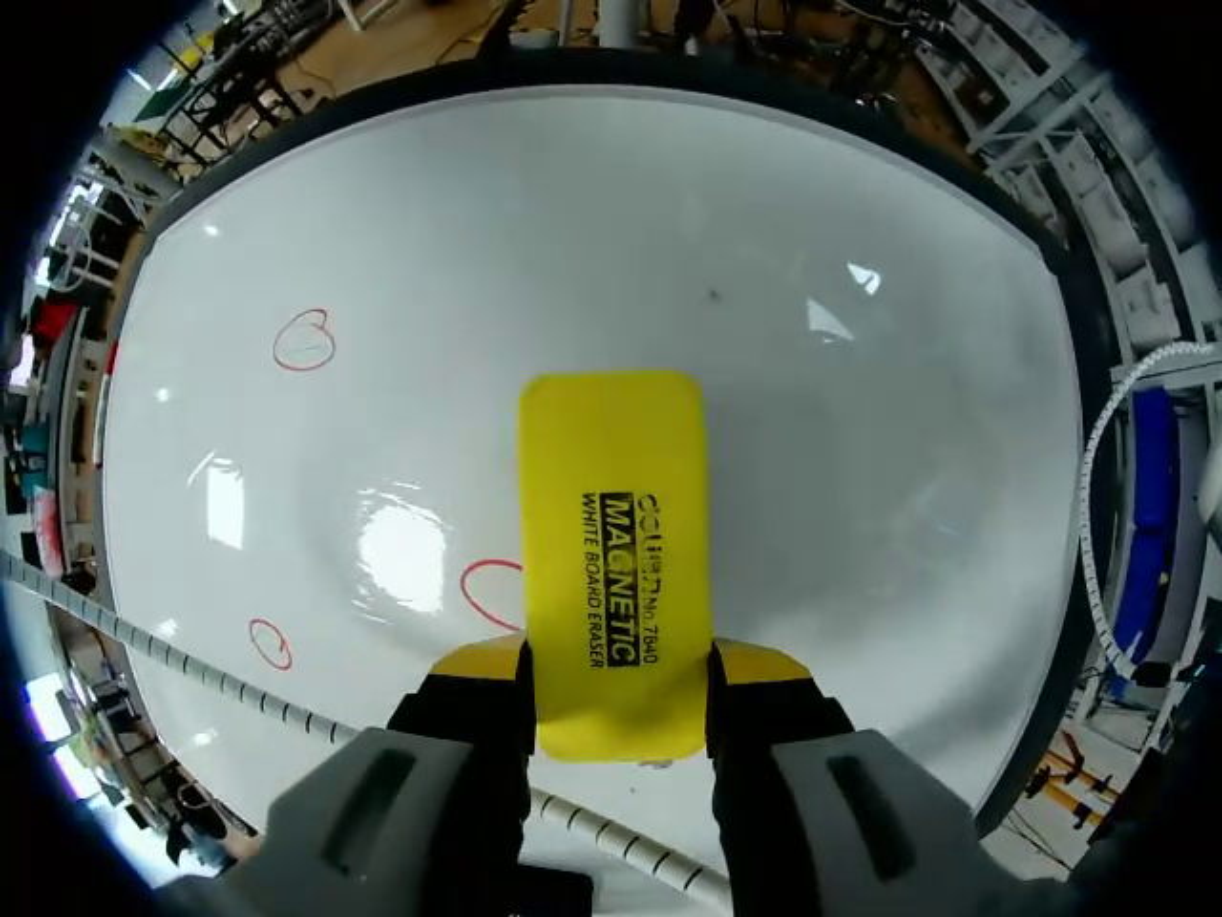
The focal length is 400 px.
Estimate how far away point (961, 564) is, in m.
0.142
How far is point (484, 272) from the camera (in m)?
0.141
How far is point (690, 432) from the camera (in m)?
0.091
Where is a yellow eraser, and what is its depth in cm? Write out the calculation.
Pixel: (613, 469)
Opposite edges: (526, 569), (707, 563)
Size in pixels = √((707 − 526)² + (569 − 563)²) = 181 px
Real size ≈ 4.1 cm
Depth = focal length × real size ÷ size in pixels = 400 × 4.1 ÷ 181 = 9.1 cm
